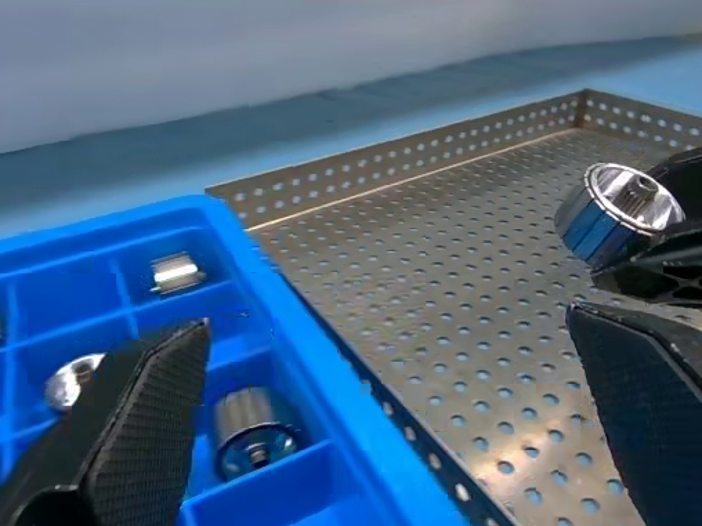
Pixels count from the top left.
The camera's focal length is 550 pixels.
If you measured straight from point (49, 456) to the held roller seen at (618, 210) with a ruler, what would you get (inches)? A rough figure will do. 6
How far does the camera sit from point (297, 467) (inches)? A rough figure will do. 7
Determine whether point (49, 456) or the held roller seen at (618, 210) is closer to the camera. point (49, 456)
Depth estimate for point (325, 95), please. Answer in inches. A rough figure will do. 25
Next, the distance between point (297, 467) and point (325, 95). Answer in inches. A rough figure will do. 21
